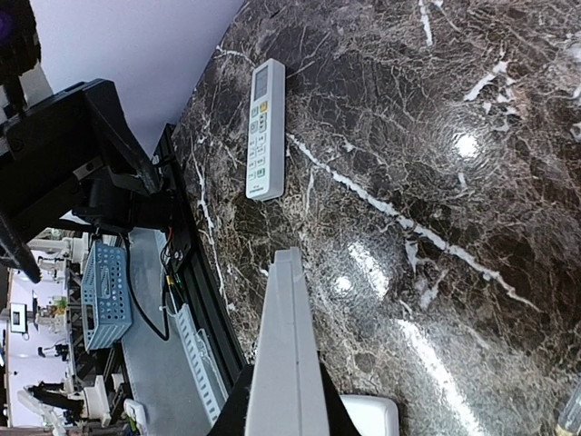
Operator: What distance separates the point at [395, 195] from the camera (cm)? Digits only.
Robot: 19.8
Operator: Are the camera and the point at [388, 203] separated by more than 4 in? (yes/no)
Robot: yes
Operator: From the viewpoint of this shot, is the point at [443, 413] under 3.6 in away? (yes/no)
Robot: no
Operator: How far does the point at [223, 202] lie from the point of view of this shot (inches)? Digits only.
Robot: 14.3
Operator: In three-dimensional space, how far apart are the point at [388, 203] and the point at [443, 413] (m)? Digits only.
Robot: 0.143
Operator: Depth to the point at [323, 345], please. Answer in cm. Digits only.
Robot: 22.6
